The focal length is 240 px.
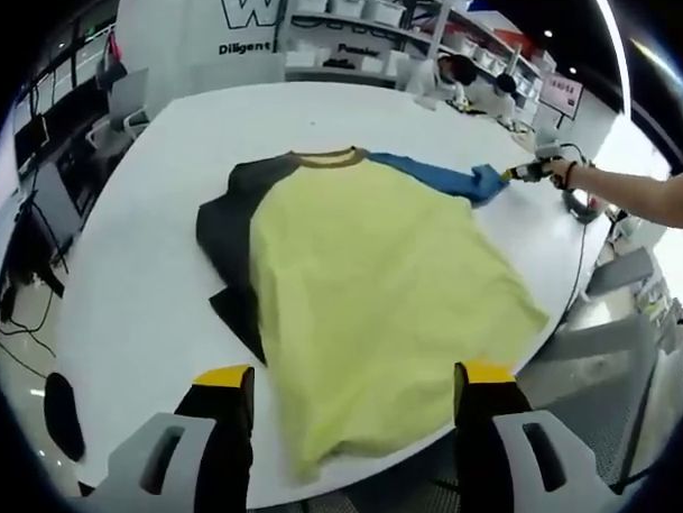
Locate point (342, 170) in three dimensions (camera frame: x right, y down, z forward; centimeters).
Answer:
(0.1, -13.5, 35.6)

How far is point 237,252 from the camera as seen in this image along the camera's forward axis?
212 millimetres

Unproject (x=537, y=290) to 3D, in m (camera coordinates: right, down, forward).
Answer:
(0.301, 0.050, 0.271)

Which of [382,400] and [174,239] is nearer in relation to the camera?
[382,400]

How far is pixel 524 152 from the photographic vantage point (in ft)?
2.812

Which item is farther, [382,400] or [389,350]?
[389,350]

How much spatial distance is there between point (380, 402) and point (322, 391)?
0.047 m

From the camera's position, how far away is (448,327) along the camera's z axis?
215 mm

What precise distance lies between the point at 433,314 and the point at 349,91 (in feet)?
3.016

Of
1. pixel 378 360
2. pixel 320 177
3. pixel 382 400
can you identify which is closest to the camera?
pixel 382 400

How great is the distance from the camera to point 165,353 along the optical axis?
0.159 m

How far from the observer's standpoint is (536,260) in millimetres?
314

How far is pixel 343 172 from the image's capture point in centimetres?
35.2

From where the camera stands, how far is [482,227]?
338mm

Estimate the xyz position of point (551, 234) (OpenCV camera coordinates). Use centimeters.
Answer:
(48.4, -5.6, 39.0)

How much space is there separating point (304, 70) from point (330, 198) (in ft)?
6.385

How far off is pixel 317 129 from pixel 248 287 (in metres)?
0.406

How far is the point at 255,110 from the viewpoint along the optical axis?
1.738 ft

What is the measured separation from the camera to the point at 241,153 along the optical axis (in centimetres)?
37.0

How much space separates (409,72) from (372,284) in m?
1.853

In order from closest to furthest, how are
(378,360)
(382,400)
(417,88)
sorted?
(382,400)
(378,360)
(417,88)

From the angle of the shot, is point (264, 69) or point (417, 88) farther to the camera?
point (417, 88)

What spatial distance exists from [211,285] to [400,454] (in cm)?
23.0
